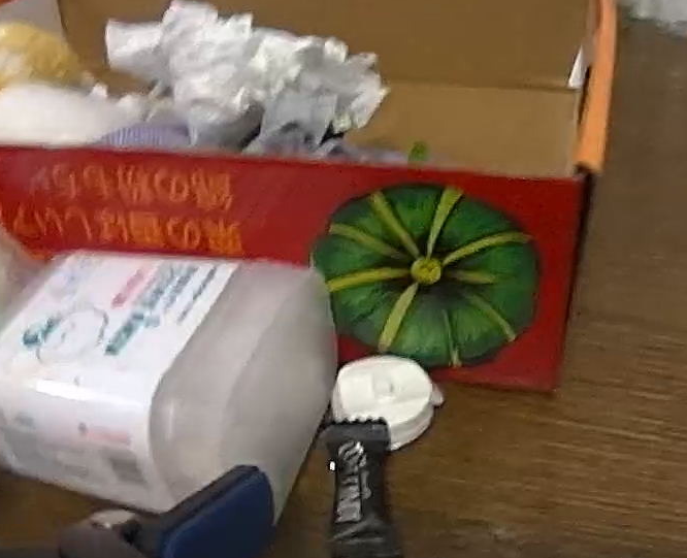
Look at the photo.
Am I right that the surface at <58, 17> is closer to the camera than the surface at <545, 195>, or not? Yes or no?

No.

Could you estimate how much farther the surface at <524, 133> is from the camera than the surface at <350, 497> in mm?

~164 millimeters.

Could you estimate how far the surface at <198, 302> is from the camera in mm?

~182 millimeters.

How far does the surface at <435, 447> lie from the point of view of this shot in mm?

~197 millimeters.

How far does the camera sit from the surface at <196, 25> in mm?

~246 millimeters.

